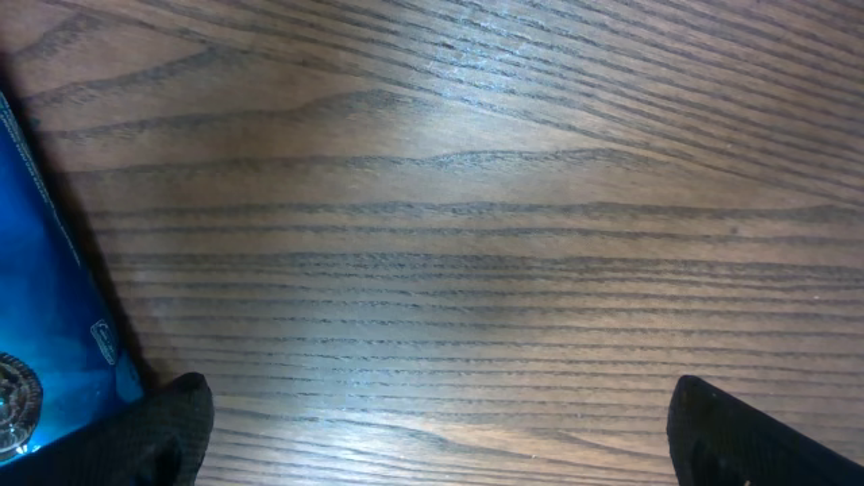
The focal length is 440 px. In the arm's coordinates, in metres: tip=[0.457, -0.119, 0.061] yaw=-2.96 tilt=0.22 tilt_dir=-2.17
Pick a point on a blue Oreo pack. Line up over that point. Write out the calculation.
Blue Oreo pack: pixel (68, 370)
Going straight down, the gripper lands at: (403, 282)
Offset right in the image: about -0.098 m
Offset up in the image: about -0.012 m
Image right, in the arm's axes = (cos(yaw), sin(yaw)) = (cos(-2.96), sin(-2.96)) = (-0.984, -0.181)
Image up, in the arm's axes = (-sin(yaw), cos(yaw)) = (0.181, -0.984)
Move = offset right * image right + offset up * image up = -0.098 * (-0.984, -0.181) + (-0.012) * (0.181, -0.984) = (0.094, 0.030) m
Target = tip + move = (0.457, -0.119) + (0.094, 0.030) = (0.551, -0.089) m
Length of the move = sqrt(0.094^2 + 0.030^2) = 0.099 m
Already lined up (within 0.02 m)? 0.099 >= 0.02, so no
